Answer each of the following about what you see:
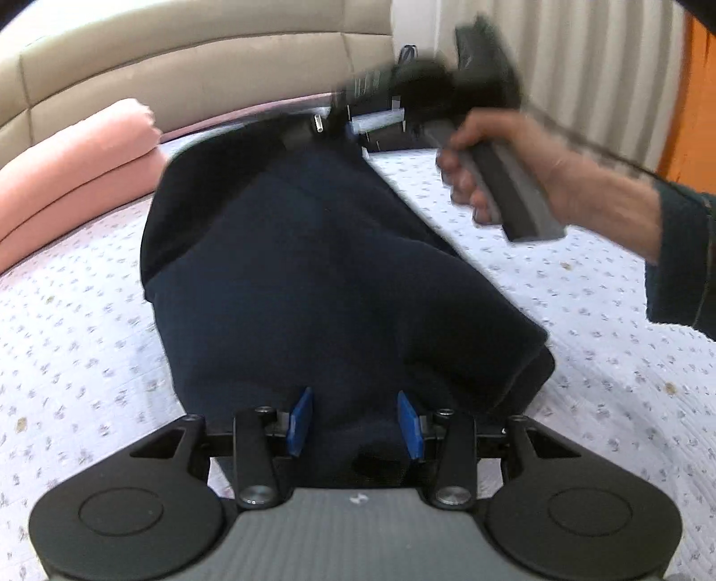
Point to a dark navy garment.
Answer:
(336, 277)

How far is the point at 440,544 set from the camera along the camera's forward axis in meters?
0.045

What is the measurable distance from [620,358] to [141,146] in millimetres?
862

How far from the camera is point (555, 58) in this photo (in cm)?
92.5

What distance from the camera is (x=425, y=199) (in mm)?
511

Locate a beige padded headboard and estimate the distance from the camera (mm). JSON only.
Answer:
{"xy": [179, 76], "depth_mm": 816}

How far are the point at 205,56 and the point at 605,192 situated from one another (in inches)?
50.78

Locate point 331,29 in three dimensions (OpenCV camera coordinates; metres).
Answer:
(-0.116, -1.219, 1.040)

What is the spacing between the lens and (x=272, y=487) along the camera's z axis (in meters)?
0.060

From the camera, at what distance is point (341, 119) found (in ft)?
0.672

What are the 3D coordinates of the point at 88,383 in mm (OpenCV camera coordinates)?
(-270, 71, 247)

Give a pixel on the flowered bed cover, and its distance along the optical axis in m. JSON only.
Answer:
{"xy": [604, 358], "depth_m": 0.273}

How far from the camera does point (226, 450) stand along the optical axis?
90 mm

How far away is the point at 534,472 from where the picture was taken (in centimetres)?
6.0

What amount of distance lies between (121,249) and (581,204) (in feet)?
1.863

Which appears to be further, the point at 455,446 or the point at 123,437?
the point at 123,437

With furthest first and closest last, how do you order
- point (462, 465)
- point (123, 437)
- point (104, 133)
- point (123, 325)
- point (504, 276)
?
point (104, 133) → point (504, 276) → point (123, 325) → point (123, 437) → point (462, 465)

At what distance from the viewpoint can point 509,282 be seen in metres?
0.361

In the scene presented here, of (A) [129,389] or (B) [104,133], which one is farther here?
(B) [104,133]

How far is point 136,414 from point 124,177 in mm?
557
